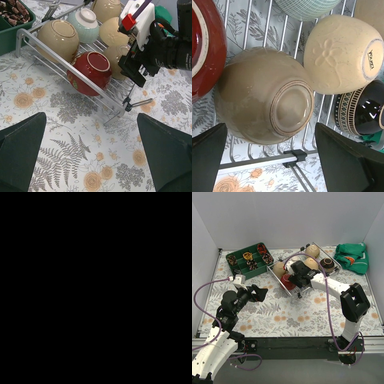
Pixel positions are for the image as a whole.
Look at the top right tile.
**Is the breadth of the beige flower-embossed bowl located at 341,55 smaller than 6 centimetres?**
no

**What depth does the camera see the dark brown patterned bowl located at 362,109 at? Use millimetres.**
257 millimetres

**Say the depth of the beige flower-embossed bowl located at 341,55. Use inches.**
7.7 inches

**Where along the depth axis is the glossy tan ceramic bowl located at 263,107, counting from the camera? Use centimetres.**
13.8 centimetres

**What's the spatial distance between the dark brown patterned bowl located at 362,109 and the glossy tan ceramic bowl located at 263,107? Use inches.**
7.4 inches

